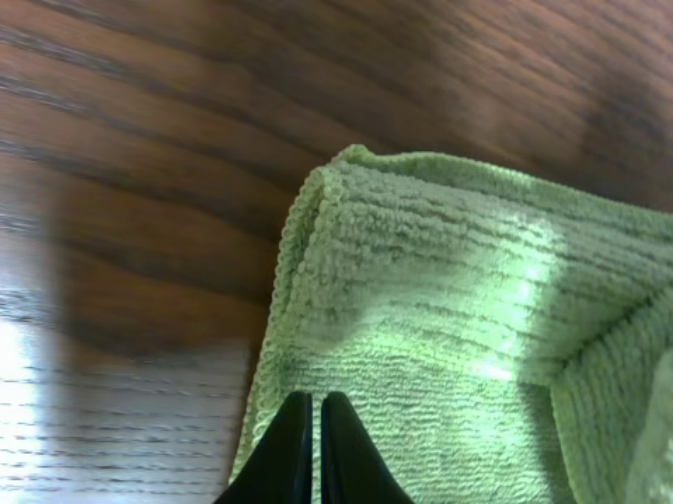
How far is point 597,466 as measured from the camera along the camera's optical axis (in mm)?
147

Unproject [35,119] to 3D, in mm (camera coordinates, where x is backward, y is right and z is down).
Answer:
(-84, -58, -26)

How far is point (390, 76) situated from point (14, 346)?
4.09 inches

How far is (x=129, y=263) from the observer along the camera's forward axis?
95 millimetres

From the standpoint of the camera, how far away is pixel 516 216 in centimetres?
12.2

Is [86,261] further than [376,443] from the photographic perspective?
No

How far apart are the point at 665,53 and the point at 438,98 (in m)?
0.091

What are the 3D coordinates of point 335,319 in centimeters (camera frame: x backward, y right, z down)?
(-11.4, 0.0, 1.7)

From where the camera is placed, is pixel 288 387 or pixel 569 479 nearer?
pixel 288 387

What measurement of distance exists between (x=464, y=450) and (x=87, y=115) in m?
0.138

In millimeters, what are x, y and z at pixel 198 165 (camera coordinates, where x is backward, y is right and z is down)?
(-98, -30, -19)

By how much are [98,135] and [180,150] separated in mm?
16

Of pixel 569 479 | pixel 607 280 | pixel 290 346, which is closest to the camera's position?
pixel 290 346

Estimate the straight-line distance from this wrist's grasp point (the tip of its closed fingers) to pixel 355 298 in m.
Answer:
0.030

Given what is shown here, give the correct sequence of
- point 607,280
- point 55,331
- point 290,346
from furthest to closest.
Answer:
point 607,280 → point 290,346 → point 55,331

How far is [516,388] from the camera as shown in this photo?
145 mm

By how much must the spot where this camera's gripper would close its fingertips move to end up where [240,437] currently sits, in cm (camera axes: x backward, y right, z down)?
(-1.8, -1.8, 1.3)

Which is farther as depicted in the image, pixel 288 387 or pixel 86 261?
pixel 288 387

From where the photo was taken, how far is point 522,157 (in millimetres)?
136

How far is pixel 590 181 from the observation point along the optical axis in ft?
0.491

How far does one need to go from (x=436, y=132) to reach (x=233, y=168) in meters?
0.055

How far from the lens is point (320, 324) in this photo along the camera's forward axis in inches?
4.46

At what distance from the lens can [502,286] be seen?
0.124 meters

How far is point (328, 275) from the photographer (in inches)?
4.27

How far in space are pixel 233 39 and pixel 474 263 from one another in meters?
0.079

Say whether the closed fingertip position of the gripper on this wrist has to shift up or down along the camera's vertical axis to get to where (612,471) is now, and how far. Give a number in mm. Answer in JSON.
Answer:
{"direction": "down", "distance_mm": 35}

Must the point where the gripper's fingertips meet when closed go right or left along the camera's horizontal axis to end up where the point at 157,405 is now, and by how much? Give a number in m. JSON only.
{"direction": "left", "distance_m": 0.035}
